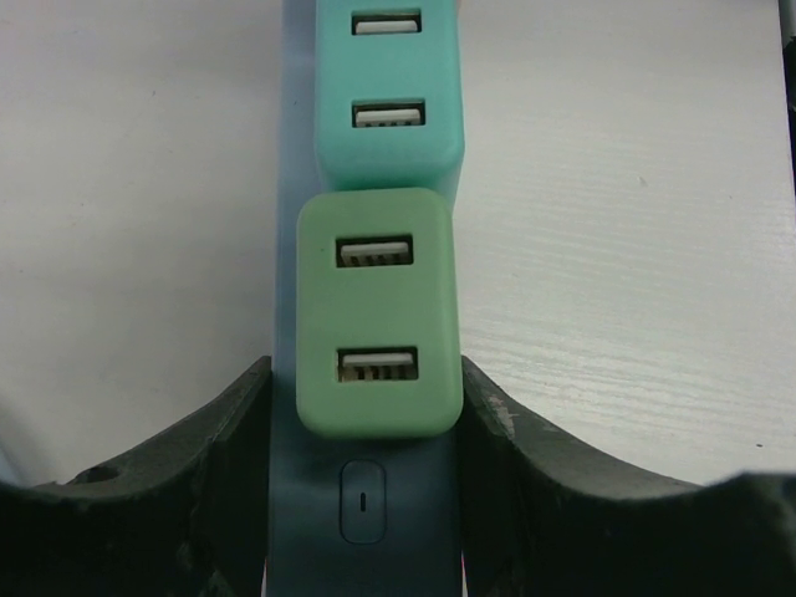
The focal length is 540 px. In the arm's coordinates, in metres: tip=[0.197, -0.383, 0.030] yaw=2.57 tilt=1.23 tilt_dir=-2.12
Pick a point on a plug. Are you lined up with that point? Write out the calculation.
Plug: at (377, 342)
Going straight down, the gripper lands at: (366, 367)
Gap right in the picture: about 0.008 m
Gap up in the picture: about -0.012 m, ignoring height (the point only appears above the landing spot because of the viewpoint)
Picture right, in the arm's axes = (cos(yaw), sin(yaw)) = (cos(2.57), sin(2.57)) = (-0.841, 0.541)
Picture up, in the arm's axes = (-sin(yaw), cos(yaw)) = (-0.541, -0.841)
Move = gap right * picture right + gap up * picture up = 0.008 * (-0.841, 0.541) + (-0.012) * (-0.541, -0.841) = (0.000, 0.014) m
Goal = tip + move = (0.197, -0.383) + (0.000, 0.014) = (0.197, -0.369) m
Distance to move = sqrt(0.000^2 + 0.014^2) = 0.014 m
Lined up (within 0.02 m)? 0.014 < 0.02, so yes
